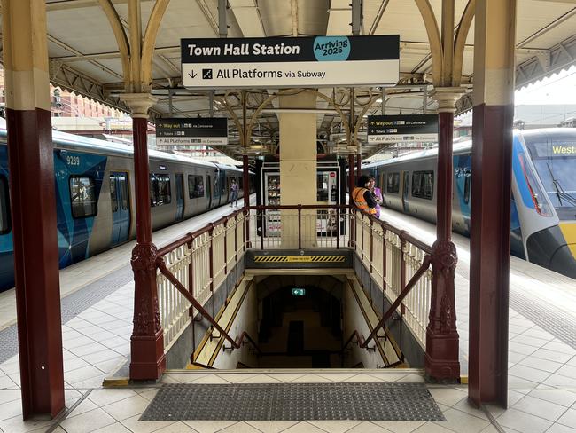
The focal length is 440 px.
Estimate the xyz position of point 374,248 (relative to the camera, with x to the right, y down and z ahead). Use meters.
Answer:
(1.37, 0.51, 6.96)

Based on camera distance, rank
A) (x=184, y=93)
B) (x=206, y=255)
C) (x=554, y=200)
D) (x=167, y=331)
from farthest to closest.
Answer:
(x=184, y=93), (x=554, y=200), (x=206, y=255), (x=167, y=331)

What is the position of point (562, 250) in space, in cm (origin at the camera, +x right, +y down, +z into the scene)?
(489, 61, 782)

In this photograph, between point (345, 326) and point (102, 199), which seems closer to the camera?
point (102, 199)

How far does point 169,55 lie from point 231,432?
6395 millimetres

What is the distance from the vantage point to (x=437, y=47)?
3.55 metres

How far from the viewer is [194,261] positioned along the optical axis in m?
5.01

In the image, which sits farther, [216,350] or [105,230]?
[105,230]

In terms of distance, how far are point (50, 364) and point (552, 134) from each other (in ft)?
29.9

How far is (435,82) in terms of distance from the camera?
3646 millimetres

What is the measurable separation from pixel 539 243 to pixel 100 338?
7.59m

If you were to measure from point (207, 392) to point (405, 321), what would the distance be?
2.38 m

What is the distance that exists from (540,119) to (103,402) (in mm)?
39443

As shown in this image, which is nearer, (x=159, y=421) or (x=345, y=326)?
(x=159, y=421)

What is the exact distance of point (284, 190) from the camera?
9.95 metres

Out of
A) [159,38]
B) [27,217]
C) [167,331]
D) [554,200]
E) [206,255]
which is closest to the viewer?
[27,217]

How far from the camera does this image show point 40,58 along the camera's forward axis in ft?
9.64

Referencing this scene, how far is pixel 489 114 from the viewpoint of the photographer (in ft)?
9.88

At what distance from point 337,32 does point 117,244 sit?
6886 mm

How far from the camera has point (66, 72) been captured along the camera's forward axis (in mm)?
7969

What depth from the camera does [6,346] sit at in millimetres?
4391

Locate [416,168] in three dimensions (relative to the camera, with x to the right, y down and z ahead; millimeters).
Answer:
(4744, -1777, 16125)

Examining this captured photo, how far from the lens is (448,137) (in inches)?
147
